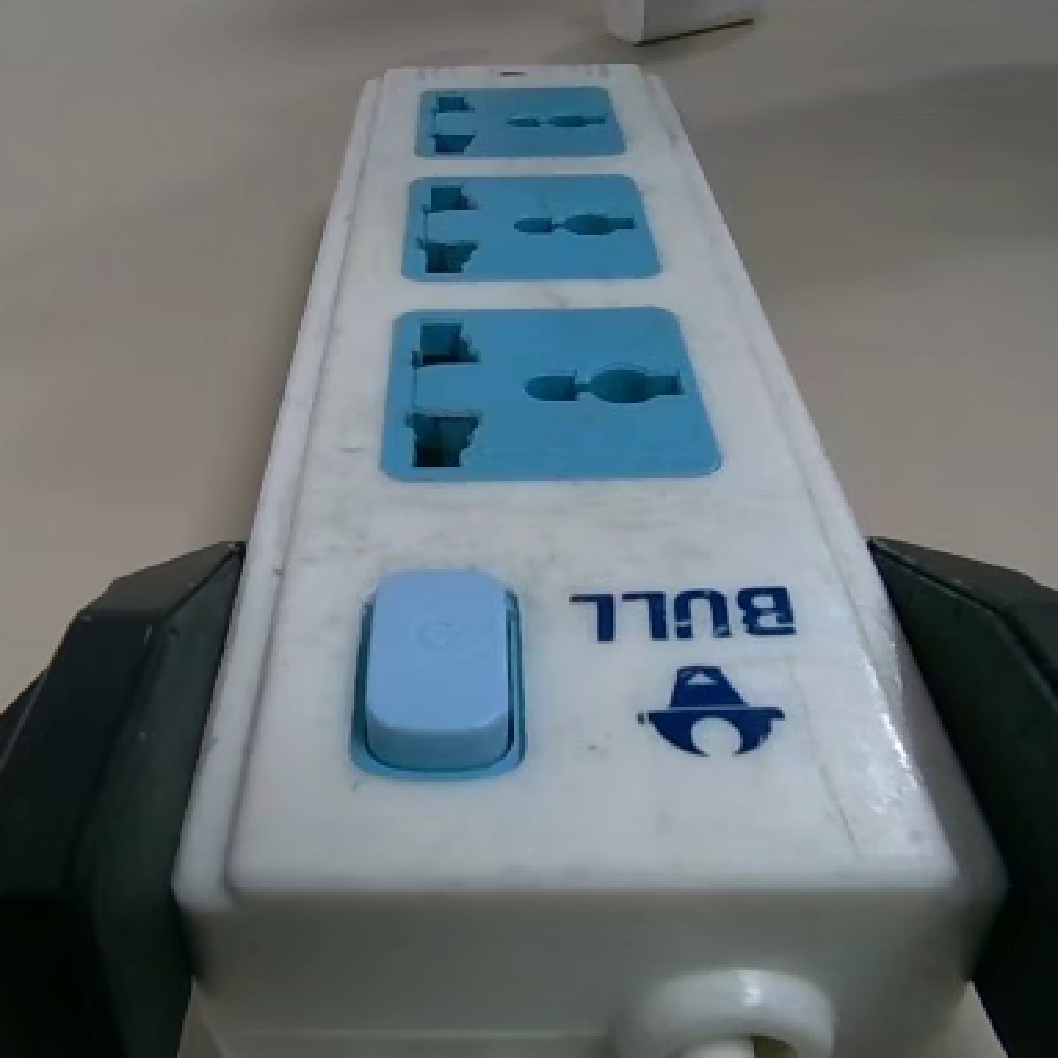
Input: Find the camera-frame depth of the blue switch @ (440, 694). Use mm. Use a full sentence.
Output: The distance from the camera to the blue switch @ (440, 694) is 78 mm.
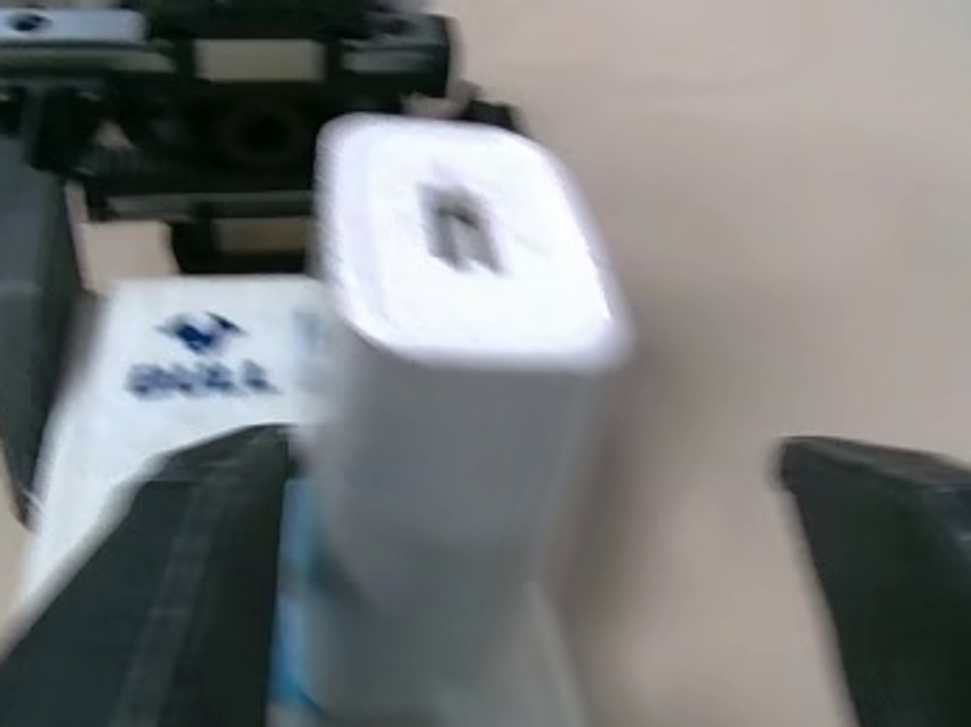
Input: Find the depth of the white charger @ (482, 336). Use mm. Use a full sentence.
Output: The distance from the camera to the white charger @ (482, 336) is 94 mm.
